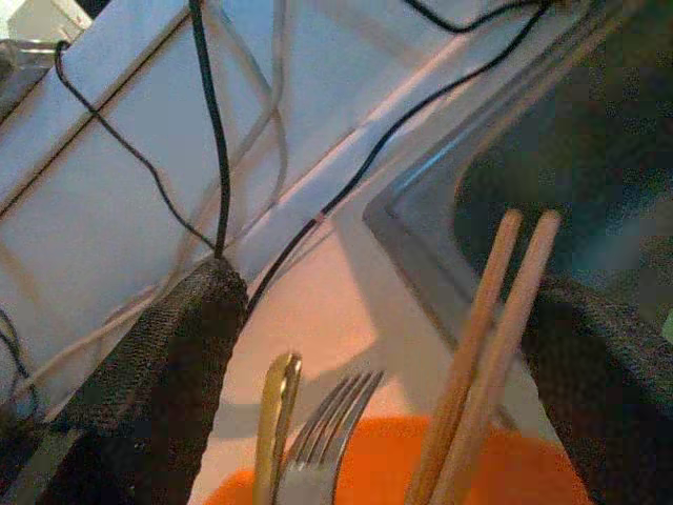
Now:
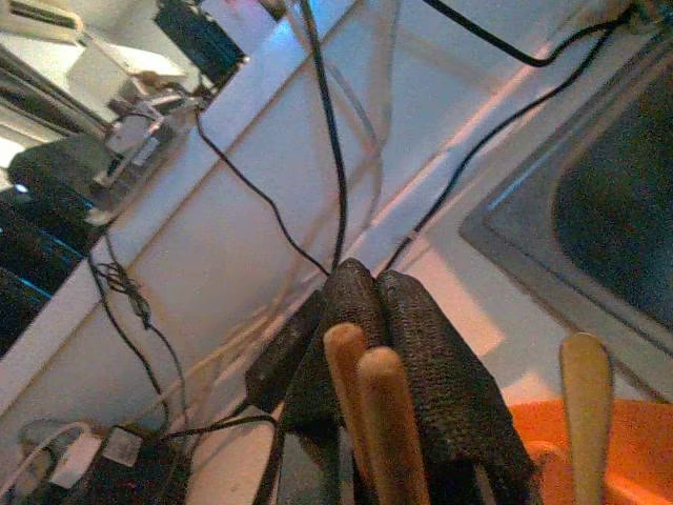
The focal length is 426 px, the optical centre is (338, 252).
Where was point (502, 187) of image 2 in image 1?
[412, 170]
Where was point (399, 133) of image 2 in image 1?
[307, 100]
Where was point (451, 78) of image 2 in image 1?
[368, 43]
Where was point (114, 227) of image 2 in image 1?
out of view
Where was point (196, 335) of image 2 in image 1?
[72, 313]
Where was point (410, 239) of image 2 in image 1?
[316, 221]
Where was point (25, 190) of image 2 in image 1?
out of view
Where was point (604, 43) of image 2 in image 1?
[537, 20]
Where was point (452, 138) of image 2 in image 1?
[369, 112]
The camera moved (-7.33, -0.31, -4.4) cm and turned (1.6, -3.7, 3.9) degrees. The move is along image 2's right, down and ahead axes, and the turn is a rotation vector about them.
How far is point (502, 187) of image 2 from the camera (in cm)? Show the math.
Same point in image 1: (412, 170)
Lens distortion: small
Corrected for the turn = (412, 170) rotated by (-1.6, 3.7, -3.9) degrees = (435, 175)
Shift in x = 435 − 502 = -67 px
Pixels from centre = 435 − 338 = 97 px
Depth = (focal length × move right − pixels from centre × move ahead) / shift = (426 × (-7.33) − 97 × (-4.4)) / (-67) = (-3122.58 − (-426.8)) / (-67) = -2695.78 / (-67) = 40.2 cm
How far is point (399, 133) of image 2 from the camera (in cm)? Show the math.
Same point in image 1: (307, 100)
Lens distortion: small
Corrected for the turn = (307, 100) rotated by (-1.6, 3.7, -3.9) degrees = (325, 115)
Shift in x = 325 − 399 = -74 px
Pixels from centre = 325 − 338 = -13 px
Depth = (focal length × move right − pixels from centre × move ahead) / shift = (426 × (-7.33) − (-13) × (-4.4)) / (-74) = (-3122.58 − 57.2) / (-74) = -3179.78 / (-74) = 43.0 cm
